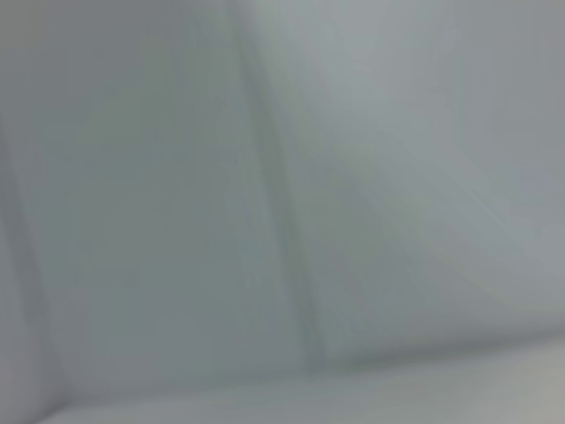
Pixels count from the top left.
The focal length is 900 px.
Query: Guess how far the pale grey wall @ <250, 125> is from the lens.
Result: About 78.7 cm from the camera.
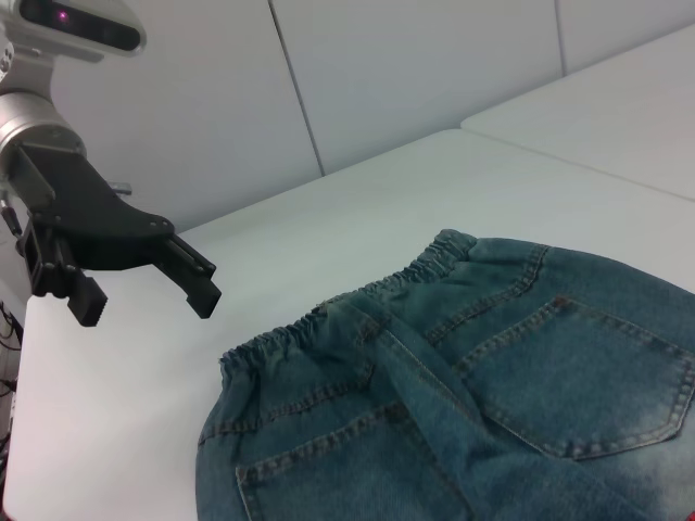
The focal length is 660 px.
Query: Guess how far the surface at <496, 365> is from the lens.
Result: About 42.7 cm from the camera.
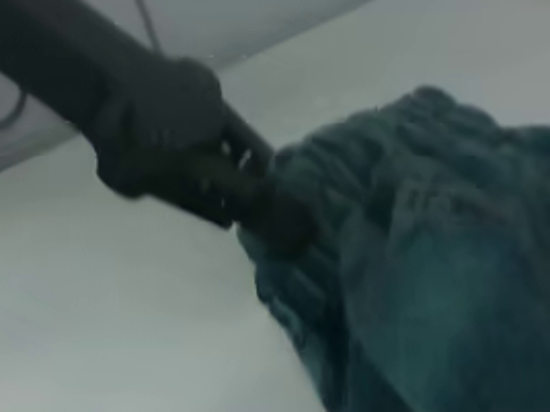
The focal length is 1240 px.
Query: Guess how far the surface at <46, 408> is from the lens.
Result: About 50.9 cm from the camera.
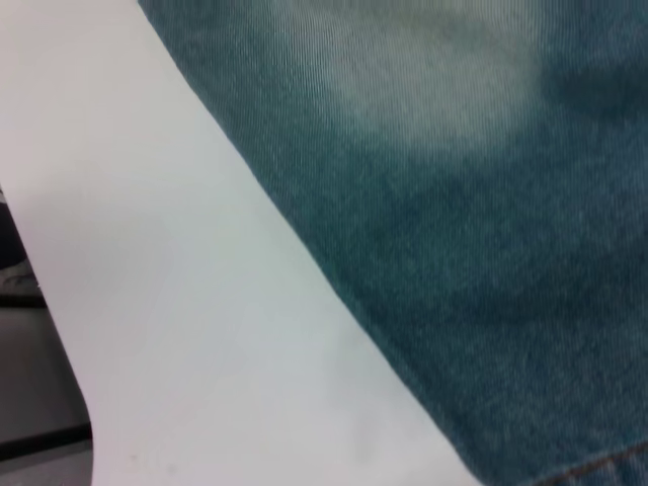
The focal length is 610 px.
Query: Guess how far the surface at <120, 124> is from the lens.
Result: About 26.4 cm from the camera.
